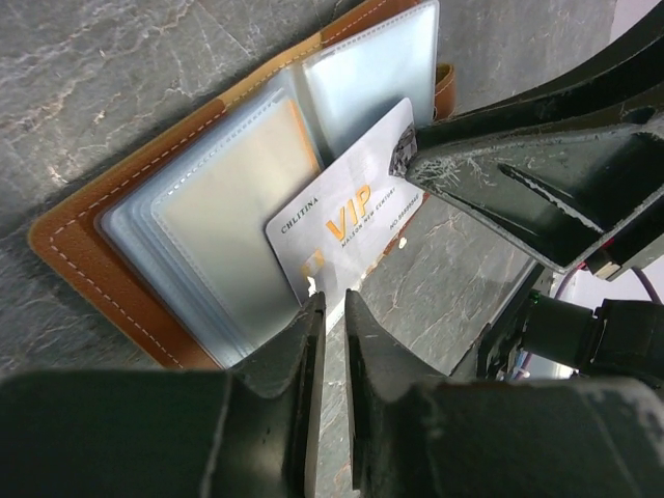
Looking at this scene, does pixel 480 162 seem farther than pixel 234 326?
Yes

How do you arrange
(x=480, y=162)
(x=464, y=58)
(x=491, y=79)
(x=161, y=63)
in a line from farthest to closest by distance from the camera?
(x=491, y=79) > (x=464, y=58) > (x=480, y=162) > (x=161, y=63)

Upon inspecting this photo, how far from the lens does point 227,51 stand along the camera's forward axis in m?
0.11

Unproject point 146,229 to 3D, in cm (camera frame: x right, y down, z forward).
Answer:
(-4.5, -0.5, 9.5)

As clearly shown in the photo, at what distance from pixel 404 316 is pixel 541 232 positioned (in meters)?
0.09

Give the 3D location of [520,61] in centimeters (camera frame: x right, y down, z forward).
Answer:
(12.8, -13.3, 28.4)

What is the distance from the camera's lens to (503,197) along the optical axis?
6.56 inches

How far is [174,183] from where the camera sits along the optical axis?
0.320 ft

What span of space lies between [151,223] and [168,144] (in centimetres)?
2.1

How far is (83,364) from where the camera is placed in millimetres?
105

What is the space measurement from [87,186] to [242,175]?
0.04 m

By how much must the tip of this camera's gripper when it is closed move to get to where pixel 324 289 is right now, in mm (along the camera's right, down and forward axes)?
(-3, -4, 7)

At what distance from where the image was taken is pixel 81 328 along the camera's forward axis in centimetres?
10.2

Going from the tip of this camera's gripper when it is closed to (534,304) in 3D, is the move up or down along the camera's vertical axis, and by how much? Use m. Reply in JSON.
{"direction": "down", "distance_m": 0.036}

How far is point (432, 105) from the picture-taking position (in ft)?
0.57

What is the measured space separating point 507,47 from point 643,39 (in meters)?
0.12

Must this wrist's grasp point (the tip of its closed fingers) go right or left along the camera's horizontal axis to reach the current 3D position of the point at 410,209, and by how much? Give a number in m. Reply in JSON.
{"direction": "right", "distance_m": 0.035}

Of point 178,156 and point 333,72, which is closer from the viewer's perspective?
point 178,156

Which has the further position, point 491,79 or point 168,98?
point 491,79

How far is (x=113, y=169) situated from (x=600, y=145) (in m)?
0.16

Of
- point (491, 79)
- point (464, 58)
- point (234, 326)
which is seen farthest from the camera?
point (491, 79)

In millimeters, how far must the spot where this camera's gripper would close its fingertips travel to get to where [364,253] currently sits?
30

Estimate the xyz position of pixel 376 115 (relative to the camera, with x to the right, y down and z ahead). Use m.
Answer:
(0.014, -0.051, 0.153)

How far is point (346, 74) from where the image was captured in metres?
0.14

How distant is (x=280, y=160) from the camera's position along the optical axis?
4.83 inches

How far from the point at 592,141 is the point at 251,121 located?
0.403ft

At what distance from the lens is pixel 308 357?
0.09 m
